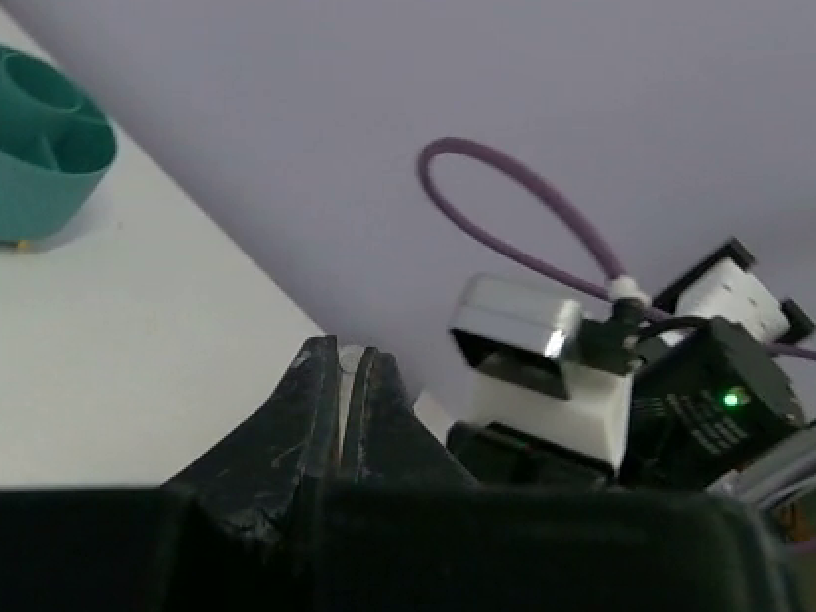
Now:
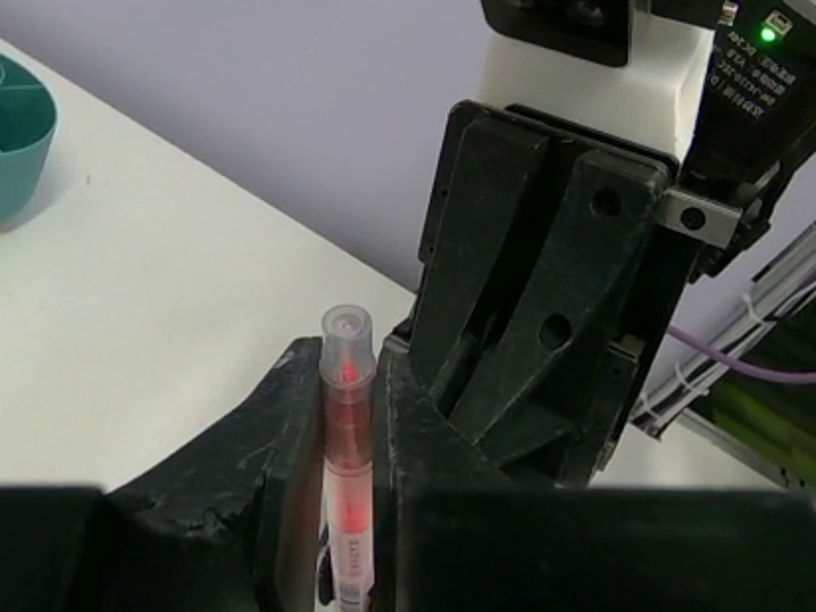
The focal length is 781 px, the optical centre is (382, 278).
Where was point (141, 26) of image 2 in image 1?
[205, 97]
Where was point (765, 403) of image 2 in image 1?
out of view
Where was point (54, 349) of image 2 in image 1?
[52, 376]
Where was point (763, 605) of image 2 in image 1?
on the gripper
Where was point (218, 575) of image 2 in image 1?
on the gripper
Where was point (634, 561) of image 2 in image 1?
on the gripper
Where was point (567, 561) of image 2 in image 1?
on the gripper
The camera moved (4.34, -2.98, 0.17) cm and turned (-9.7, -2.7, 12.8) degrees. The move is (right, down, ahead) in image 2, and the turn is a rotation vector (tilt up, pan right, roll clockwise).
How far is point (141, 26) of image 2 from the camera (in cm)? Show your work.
Same point in image 1: (205, 97)
Lens distortion: small
Corrected for the turn = (205, 97) rotated by (9.7, 2.7, -12.8) degrees = (183, -3)
Disparity in x = 183 − 141 = 42 px
Pixels from centre = 183 − 382 = -199 px
Depth = (focal length × move right − pixels from centre × move ahead) ÷ disparity = (781 × 4.34 − (-199) × 0.17) ÷ 42 = (3389.54 − (-33.83)) ÷ 42 = 3423.37 ÷ 42 = 81.5 cm
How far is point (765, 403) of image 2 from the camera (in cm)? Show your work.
Same point in image 1: out of view, so can't triangulate
Depth ≈ 295.7 cm
